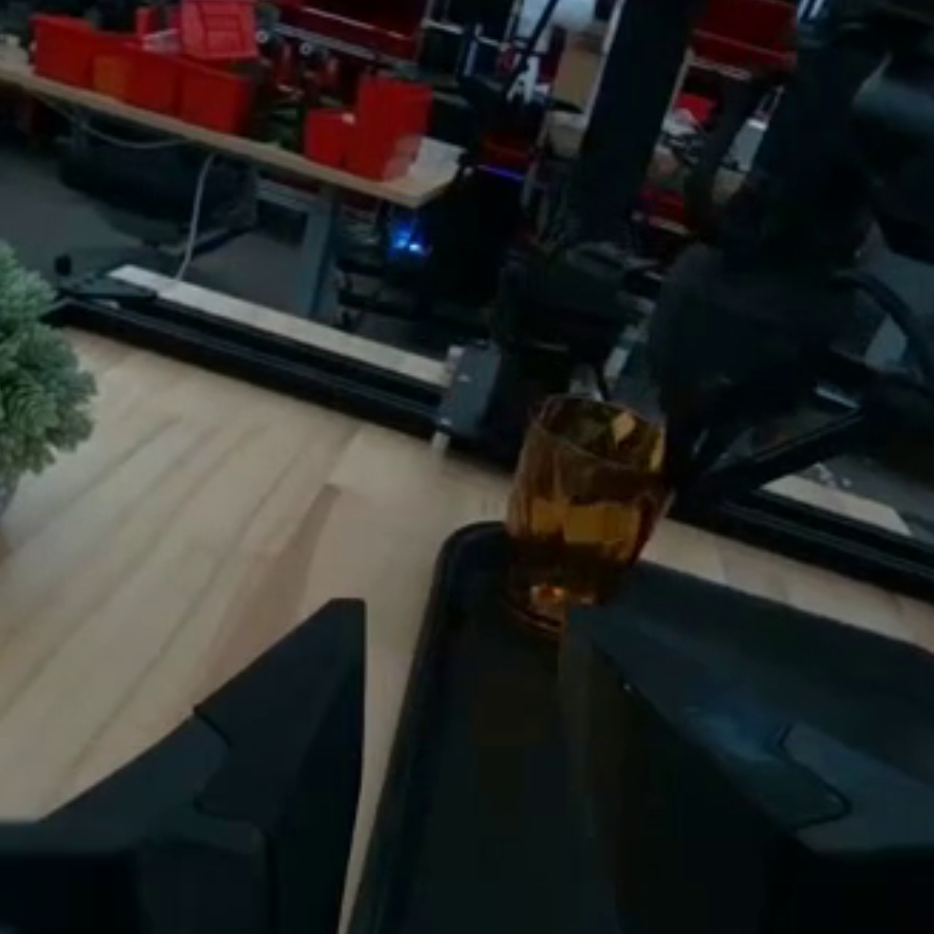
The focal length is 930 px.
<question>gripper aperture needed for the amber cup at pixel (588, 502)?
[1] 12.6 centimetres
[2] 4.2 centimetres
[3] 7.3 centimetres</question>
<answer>3</answer>
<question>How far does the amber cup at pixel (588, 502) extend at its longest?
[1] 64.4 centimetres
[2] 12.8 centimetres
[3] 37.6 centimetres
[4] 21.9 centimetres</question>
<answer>2</answer>
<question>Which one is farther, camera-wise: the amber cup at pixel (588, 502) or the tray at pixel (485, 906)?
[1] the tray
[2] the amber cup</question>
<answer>2</answer>
